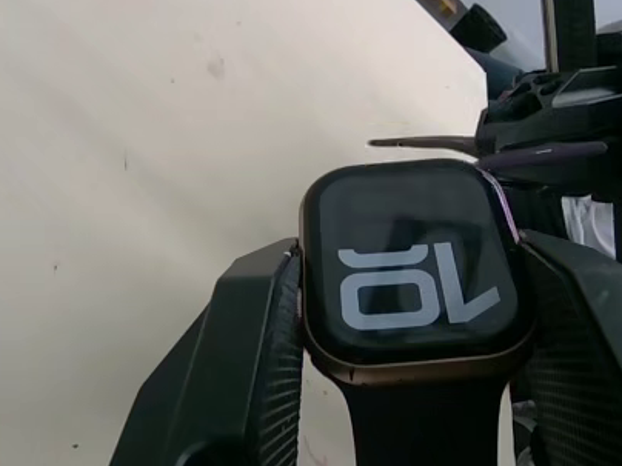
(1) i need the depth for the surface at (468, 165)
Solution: ~10.4 cm
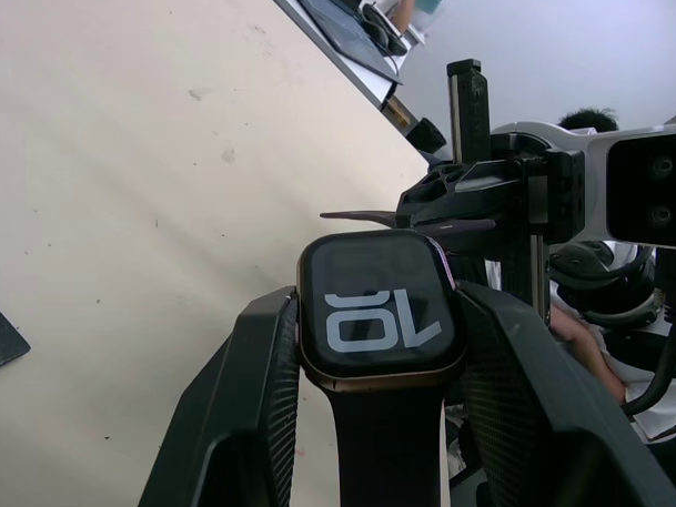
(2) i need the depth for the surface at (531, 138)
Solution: ~18.3 cm
